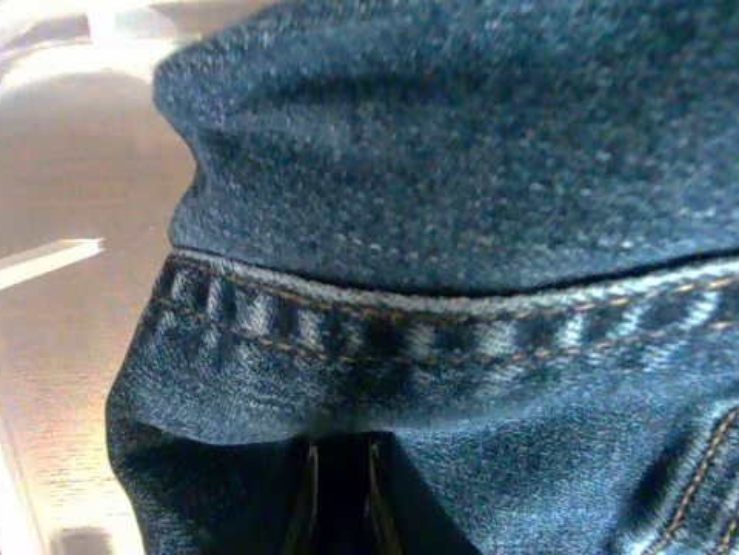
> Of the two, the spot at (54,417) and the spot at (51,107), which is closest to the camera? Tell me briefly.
The spot at (51,107), it seems.
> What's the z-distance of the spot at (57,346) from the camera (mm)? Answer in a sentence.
The spot at (57,346) sits about 214 mm away.
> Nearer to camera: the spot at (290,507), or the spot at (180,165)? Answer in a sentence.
The spot at (290,507) is in front.
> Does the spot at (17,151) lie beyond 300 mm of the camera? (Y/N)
N
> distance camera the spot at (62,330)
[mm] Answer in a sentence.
I'd estimate 212 mm.
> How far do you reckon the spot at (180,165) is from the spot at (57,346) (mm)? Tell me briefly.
~101 mm
